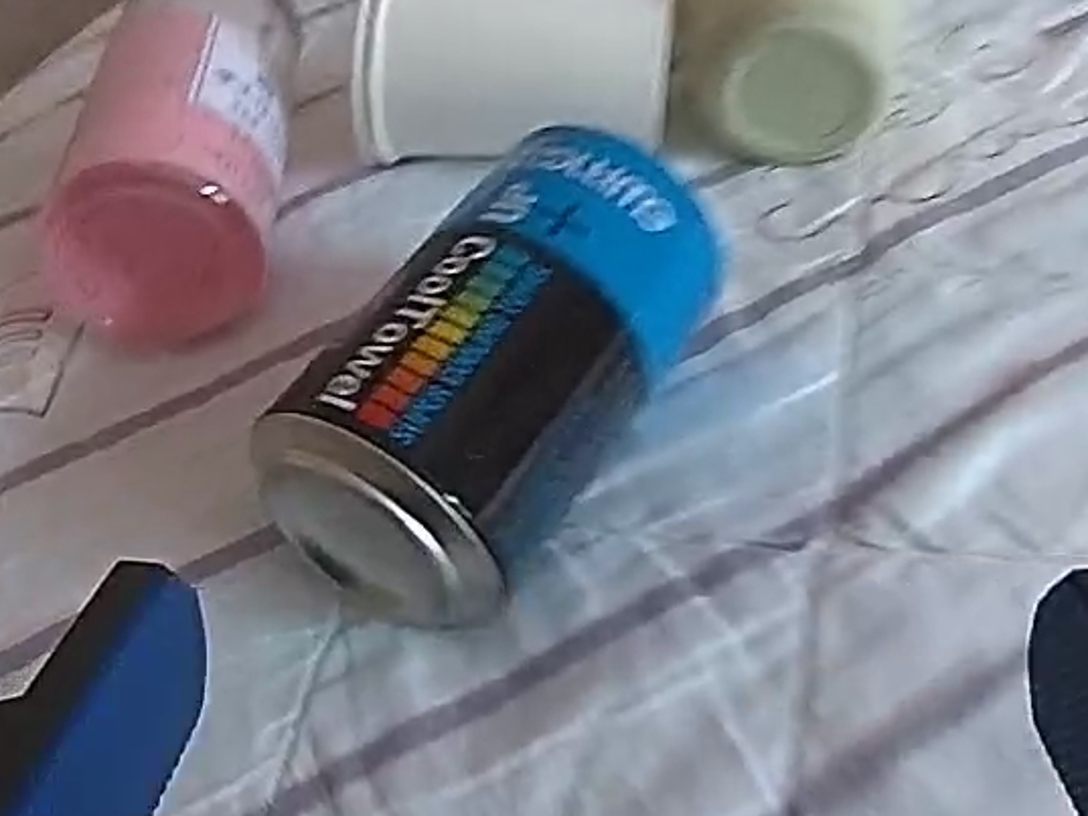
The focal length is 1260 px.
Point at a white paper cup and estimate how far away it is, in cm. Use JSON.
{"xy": [503, 73], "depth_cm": 36.9}
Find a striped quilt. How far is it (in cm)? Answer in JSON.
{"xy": [1040, 408], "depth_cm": 29.1}
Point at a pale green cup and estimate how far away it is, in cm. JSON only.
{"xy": [783, 13], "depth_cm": 35.1}
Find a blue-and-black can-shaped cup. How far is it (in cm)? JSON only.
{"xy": [503, 337], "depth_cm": 25.5}
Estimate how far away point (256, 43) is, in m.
0.383
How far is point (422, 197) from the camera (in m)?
0.389
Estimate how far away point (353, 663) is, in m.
0.260
